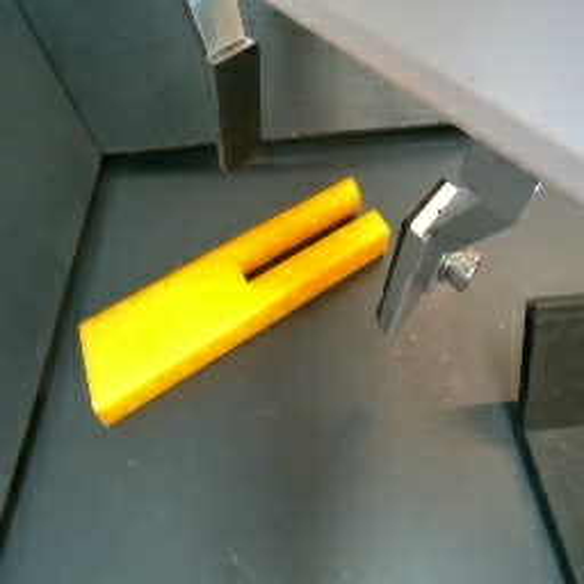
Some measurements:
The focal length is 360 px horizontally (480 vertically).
Which is farther away in this picture, the spot at <475, 505> or the spot at <185, 386>? Answer in a sentence.
The spot at <185, 386> is the more distant one.
Is the spot at <372, 420> nearer the camera than the spot at <201, 142>, or is it the reverse? Tell me briefly.
Looks like the spot at <372, 420>.
I want to know how far the spot at <112, 304> is from the camera. Answer in a sentence.
Its depth is about 184 mm.
the spot at <464, 507> vs the spot at <407, 236>, which is further away
Answer in a sentence.
I'd go with the spot at <464, 507>.
Tell me the distance between the spot at <185, 386> and the spot at <201, 142>. Tell me briefly.
~120 mm
How long would a straight line from the spot at <475, 505> to the spot at <372, 420> be? Tell me briefly.
Straight line: 45 mm.
Distance from the spot at <112, 304> to the spot at <407, 236>? Tell me briefly.
~148 mm
